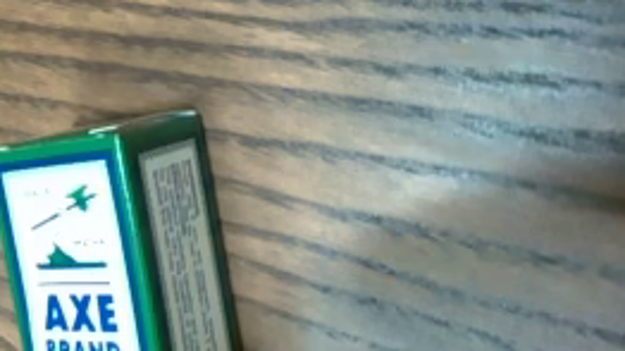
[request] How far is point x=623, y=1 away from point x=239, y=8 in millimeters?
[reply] 60 millimeters.
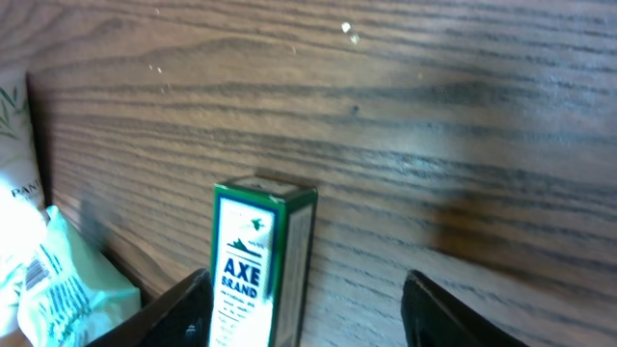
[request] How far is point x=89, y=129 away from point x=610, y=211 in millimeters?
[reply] 244 millimeters.
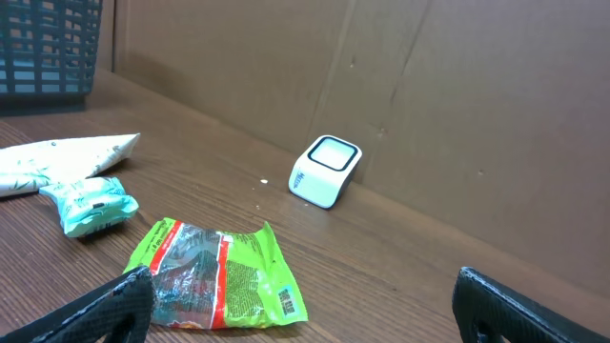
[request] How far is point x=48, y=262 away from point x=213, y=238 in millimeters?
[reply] 155 millimeters.
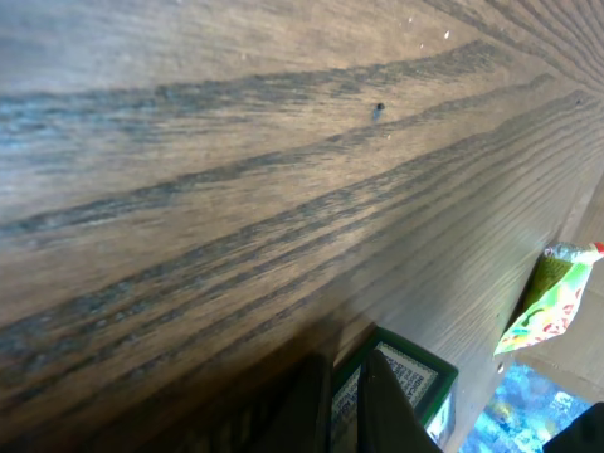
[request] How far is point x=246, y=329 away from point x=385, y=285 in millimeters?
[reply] 51 millimeters.
